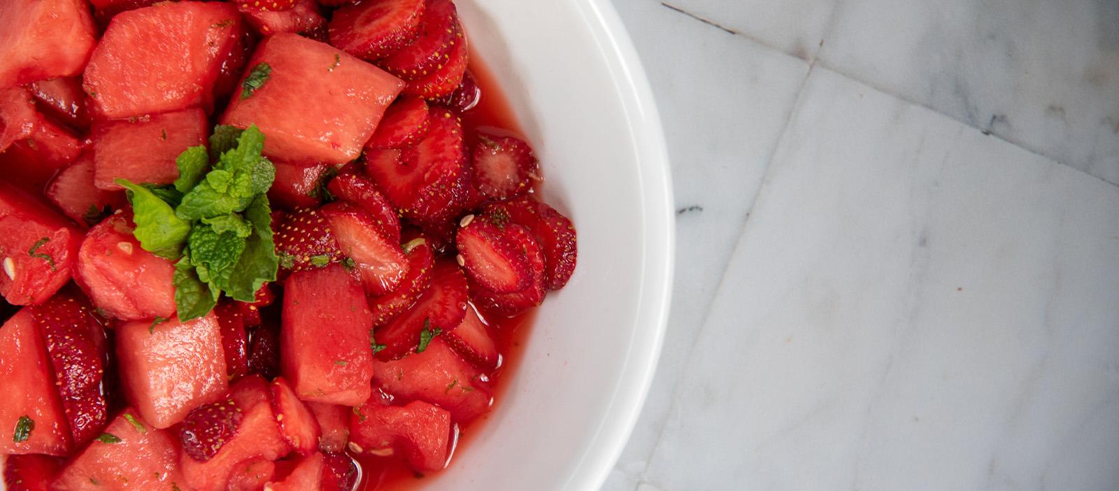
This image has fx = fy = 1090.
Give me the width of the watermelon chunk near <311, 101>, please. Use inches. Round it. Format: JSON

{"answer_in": 1}

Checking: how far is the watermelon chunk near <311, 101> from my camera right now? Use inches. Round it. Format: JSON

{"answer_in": 10}

